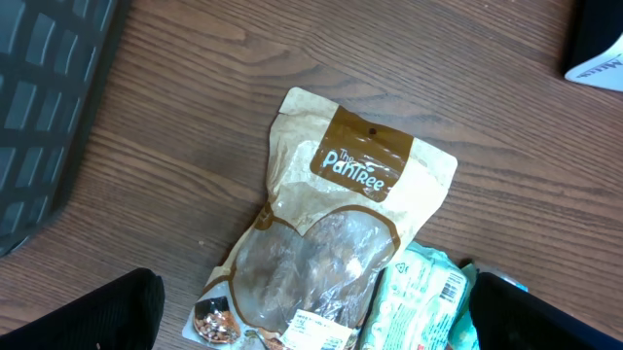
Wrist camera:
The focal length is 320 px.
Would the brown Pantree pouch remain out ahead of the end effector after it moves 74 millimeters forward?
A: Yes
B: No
A
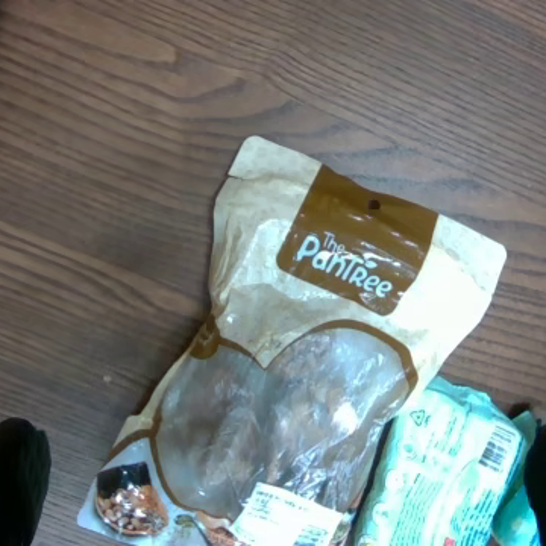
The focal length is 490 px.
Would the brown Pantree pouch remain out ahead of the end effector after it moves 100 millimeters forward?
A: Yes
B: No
A
